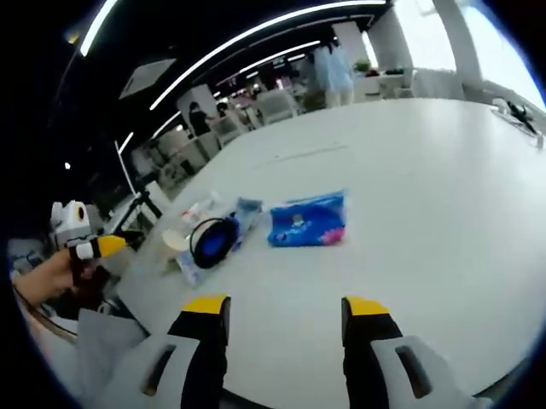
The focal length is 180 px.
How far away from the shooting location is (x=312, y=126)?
717 mm

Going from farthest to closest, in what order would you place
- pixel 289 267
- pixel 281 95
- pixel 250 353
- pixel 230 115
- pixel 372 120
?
pixel 230 115, pixel 281 95, pixel 372 120, pixel 289 267, pixel 250 353

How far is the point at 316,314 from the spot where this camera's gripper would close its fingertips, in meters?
0.094

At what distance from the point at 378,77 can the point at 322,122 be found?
2.979m

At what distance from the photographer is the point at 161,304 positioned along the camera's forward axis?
0.930ft

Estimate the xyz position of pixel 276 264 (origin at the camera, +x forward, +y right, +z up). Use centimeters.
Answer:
(26.7, -0.7, -8.0)

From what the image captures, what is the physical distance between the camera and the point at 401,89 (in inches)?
74.93

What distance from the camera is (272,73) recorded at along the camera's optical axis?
99.28 inches

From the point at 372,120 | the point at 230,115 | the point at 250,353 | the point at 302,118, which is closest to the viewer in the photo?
the point at 250,353

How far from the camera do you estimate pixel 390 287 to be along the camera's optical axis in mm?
172

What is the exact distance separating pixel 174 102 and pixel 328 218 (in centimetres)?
578.6

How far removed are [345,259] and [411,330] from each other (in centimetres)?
13.2

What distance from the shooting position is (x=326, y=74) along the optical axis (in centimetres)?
172.5

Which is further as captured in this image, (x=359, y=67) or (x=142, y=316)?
(x=359, y=67)

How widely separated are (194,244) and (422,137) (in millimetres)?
661

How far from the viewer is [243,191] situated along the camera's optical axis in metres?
0.494

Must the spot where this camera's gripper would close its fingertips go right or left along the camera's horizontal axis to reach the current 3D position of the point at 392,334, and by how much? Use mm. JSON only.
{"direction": "right", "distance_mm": 37}

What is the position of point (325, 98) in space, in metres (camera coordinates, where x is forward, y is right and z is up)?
(2.065, 0.600, 1.566)

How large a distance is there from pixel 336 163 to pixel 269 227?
0.234m

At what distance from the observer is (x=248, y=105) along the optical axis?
3114mm

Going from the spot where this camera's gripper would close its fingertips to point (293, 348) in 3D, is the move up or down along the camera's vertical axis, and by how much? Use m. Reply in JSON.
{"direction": "down", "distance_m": 0.100}

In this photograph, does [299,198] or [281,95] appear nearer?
[299,198]

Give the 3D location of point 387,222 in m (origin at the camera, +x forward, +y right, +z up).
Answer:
(0.240, 0.161, -0.016)

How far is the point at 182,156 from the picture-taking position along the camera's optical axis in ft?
12.635

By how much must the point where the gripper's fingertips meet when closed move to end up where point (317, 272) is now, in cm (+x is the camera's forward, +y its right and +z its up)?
(10.3, 3.7, -2.6)

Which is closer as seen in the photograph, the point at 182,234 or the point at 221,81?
the point at 182,234

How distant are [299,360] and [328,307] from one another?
7.5 centimetres
